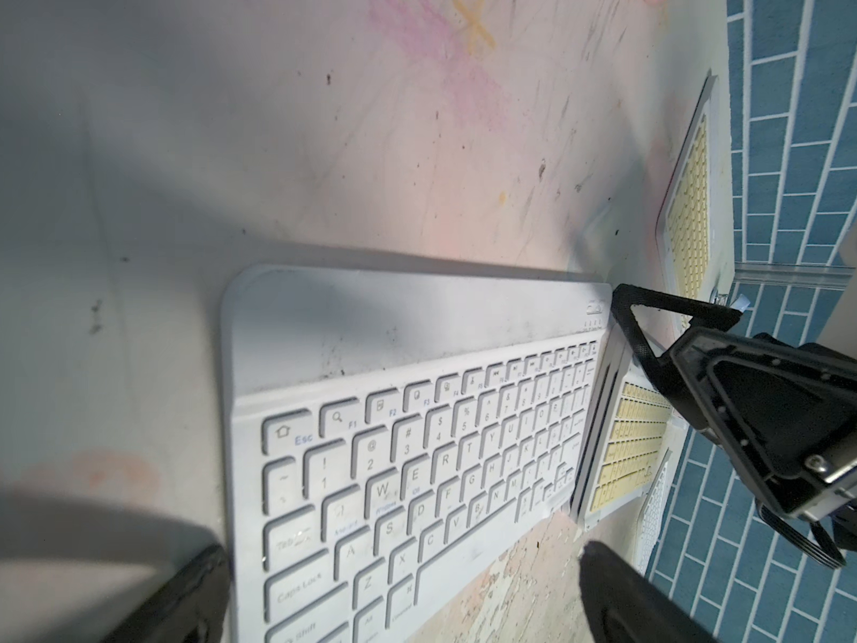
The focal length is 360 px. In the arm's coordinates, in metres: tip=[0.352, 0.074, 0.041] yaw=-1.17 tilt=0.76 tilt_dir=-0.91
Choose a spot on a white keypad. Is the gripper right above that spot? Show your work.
White keypad: pixel (403, 446)
Where the gripper would land: (342, 490)
Error right in the picture ≈ 0.027 m
Error up in the picture ≈ 0.004 m
Picture right, in the arm's axes = (cos(yaw), sin(yaw)) = (cos(-1.17), sin(-1.17)) = (0.390, -0.921)
Picture up, in the arm's axes = (-sin(yaw), cos(yaw)) = (0.921, 0.390)
Move = error right * picture right + error up * picture up = 0.027 * (0.390, -0.921) + 0.004 * (0.921, 0.390) = (0.014, -0.023) m
Goal = tip + move = (0.352, 0.074) + (0.014, -0.023) = (0.366, 0.051) m
Distance to move = sqrt(0.014^2 + (-0.023)^2) = 0.027 m
Lined up (within 0.02 m)? 0.027 >= 0.02, so no
